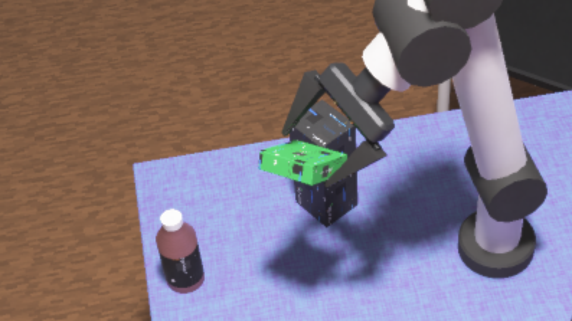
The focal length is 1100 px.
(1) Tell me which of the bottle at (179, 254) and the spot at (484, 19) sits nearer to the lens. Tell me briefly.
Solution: The spot at (484, 19), by the look of it.
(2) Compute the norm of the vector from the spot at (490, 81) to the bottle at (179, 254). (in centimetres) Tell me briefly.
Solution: Around 54 cm.
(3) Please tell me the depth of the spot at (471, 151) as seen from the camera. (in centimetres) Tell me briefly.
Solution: Around 159 cm.
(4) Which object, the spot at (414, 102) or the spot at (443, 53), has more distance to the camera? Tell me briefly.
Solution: That would be the spot at (414, 102).
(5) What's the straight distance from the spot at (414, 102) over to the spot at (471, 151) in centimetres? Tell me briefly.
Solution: approx 140 cm
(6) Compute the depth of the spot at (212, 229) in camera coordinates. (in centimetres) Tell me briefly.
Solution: That's 178 cm.
